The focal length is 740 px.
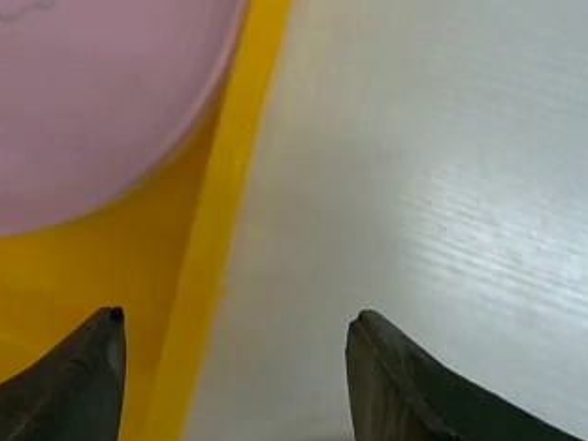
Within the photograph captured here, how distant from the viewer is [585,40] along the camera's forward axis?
27.7 centimetres

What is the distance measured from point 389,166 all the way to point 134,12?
0.109 metres

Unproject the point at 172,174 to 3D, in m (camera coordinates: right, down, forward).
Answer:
(-0.047, -0.018, 0.286)

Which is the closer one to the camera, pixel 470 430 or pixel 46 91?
pixel 470 430

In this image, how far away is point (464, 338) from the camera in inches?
11.10

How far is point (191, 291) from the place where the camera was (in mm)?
231

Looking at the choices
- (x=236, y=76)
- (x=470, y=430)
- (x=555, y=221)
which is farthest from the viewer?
(x=555, y=221)

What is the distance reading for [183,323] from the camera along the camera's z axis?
232 mm

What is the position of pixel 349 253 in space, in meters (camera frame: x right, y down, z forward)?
(0.021, 0.013, 0.286)

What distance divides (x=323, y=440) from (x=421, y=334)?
56mm

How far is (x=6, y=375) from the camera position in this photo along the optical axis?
0.270 m

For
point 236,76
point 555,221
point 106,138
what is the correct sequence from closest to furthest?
point 236,76
point 106,138
point 555,221

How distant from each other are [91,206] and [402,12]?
137 millimetres

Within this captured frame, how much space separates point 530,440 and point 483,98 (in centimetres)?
21.3

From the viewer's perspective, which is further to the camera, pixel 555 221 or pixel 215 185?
pixel 555 221

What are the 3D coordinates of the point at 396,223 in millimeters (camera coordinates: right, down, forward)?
(38, 1, 284)

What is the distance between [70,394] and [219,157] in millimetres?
138

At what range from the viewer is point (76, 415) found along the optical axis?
4.01 inches

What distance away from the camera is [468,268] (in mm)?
281

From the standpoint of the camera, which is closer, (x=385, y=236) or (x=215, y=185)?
(x=215, y=185)

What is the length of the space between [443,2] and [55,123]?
15.1 centimetres

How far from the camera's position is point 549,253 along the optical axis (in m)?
0.278

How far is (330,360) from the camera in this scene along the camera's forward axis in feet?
0.940
